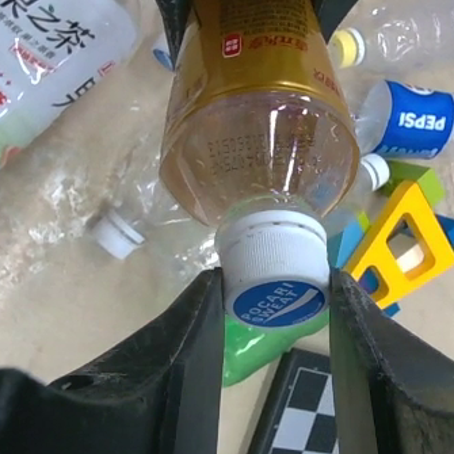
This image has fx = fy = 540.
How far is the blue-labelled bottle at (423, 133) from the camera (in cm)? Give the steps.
True size ≈ 6.1 cm
Opposite edges: (422, 158), (427, 90)
Apparent size = √((427 - 422)² + (158 - 90)²) = 68 px
Depth = focal length × true size / apparent size = 540 × 6.1 / 68 = 48.4 cm
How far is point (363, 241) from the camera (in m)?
0.457
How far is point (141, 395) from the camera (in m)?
0.065
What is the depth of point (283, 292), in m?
0.139
